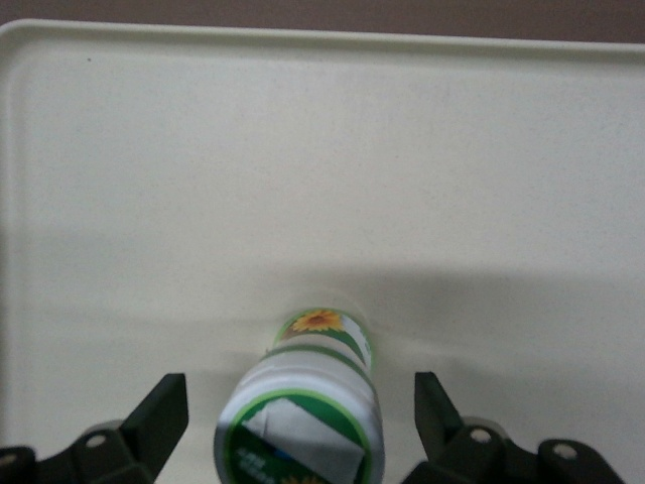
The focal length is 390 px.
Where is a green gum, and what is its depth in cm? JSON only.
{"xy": [314, 403], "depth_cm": 11.8}
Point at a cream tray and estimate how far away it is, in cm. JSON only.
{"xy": [151, 151], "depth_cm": 19.9}
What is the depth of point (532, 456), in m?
0.095
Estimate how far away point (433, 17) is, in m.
0.183
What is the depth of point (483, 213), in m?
0.189
